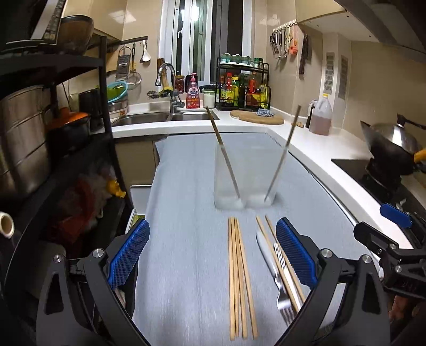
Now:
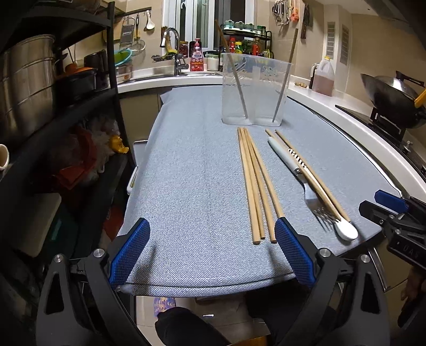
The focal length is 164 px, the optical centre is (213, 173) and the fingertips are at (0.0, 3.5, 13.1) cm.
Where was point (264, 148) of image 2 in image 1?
[251, 246]
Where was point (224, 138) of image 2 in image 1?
[215, 235]
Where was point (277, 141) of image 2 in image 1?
[265, 236]
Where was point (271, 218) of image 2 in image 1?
[245, 322]
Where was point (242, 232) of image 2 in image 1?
[223, 331]
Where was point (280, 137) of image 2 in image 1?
[269, 225]
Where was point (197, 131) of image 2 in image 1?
[190, 224]
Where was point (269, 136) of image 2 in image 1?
[258, 228]
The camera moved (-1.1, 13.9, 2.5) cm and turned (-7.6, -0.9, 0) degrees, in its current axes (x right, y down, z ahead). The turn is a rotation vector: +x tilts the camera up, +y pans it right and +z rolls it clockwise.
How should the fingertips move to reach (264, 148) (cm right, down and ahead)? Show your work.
Match in image 1: (251, 246)
Lens distortion: too large to triangulate
Estimated depth ≈ 26.5 cm
Right of the camera ≈ 8.6 cm
Down from the camera ≈ -4.1 cm
From the fingertips = (right, down, depth) − fingertips = (8.6, -4.1, 26.5) − (0.0, 3.5, 13.1) = (8.6, -7.6, 13.4) cm
Between the fingers? no
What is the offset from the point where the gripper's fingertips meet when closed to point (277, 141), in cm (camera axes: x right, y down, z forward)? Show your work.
Match in image 1: (265, 236)
Lens distortion: too large to triangulate
Estimated depth ≈ 27.4 cm
Right of the camera ≈ 11.5 cm
Down from the camera ≈ -5.7 cm
From the fingertips = (right, down, depth) − fingertips = (11.5, -5.7, 27.4) − (0.0, 3.5, 13.1) = (11.5, -9.2, 14.3) cm
Between the fingers? no
